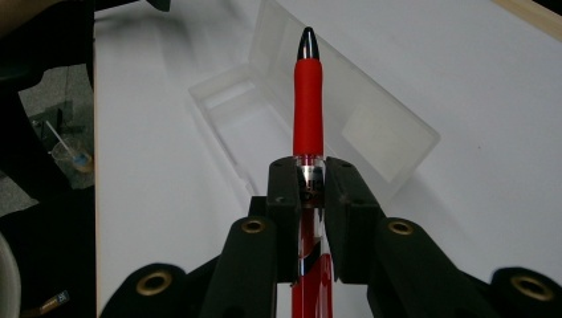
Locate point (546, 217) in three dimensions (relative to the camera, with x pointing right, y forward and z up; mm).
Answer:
(199, 214, -44)

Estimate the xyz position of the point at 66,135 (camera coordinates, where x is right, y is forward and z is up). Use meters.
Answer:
(-0.916, 1.226, 0.098)

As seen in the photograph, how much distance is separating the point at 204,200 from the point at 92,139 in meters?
1.20

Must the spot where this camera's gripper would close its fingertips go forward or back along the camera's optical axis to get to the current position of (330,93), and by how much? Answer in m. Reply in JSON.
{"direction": "forward", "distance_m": 0.117}

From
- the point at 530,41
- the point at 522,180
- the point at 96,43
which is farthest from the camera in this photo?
the point at 96,43

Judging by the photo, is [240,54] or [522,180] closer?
[522,180]

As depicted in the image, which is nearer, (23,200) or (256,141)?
(256,141)

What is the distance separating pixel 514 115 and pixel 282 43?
227 mm

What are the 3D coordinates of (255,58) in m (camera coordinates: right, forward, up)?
(-0.027, 0.308, 0.107)

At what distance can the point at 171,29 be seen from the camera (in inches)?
16.02

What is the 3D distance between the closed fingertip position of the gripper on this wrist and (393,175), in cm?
10.7

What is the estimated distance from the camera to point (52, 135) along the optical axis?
3.906 ft

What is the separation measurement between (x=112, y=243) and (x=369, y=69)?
0.997ft

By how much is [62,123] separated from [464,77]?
4.973 feet

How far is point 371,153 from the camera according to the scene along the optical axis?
208 mm

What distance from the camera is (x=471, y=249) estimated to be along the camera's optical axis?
206 mm

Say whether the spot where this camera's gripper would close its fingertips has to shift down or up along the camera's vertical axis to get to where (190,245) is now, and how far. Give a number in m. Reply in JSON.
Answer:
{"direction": "down", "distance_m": 0.062}

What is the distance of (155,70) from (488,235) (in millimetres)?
379

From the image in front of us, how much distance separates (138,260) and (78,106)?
4.668 feet

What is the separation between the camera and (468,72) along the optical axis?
0.30m

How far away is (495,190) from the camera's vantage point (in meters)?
0.23

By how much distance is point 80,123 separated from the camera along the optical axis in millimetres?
1262

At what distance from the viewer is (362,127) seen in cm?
21.1

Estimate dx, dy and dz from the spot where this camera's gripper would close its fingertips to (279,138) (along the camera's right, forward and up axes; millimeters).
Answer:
(-10, 167, 26)

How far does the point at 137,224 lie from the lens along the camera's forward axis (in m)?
0.24

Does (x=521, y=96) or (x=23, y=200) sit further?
(x=23, y=200)

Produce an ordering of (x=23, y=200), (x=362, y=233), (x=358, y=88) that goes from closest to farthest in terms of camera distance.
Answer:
(x=362, y=233), (x=358, y=88), (x=23, y=200)
